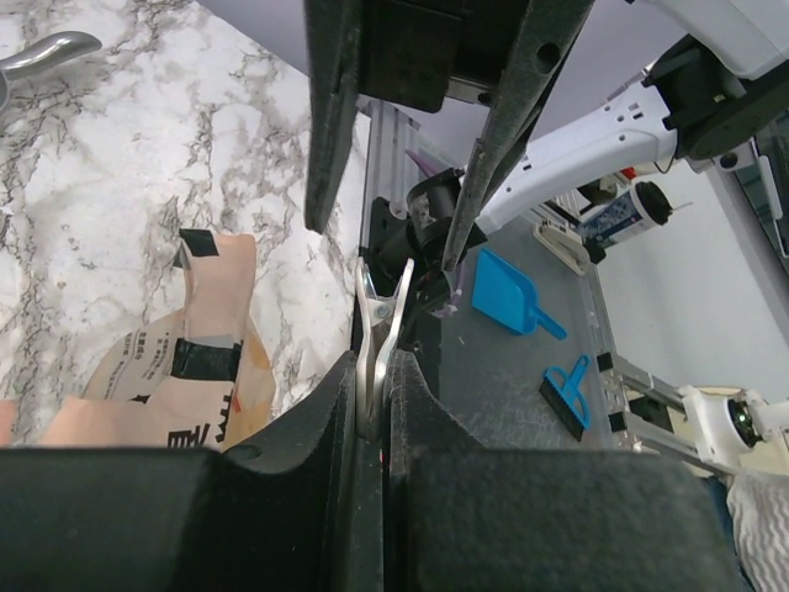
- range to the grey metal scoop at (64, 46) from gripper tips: 426 mm.
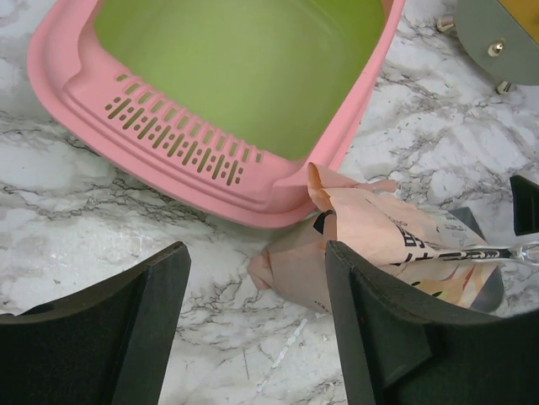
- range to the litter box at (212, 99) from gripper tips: 281 mm.
